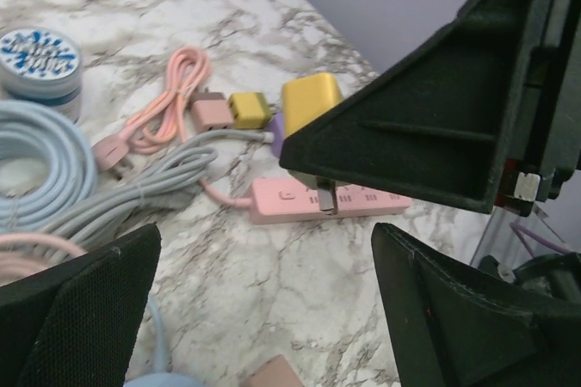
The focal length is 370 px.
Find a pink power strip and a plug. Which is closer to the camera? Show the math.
Pink power strip: pixel (284, 201), depth ≈ 40.0 cm
Plug: pixel (249, 105), depth ≈ 45.3 cm
Depths: 40.0 < 45.3
Closer to the camera: pink power strip
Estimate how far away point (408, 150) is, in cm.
13.9
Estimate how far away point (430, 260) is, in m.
0.102
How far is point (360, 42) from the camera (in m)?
0.728
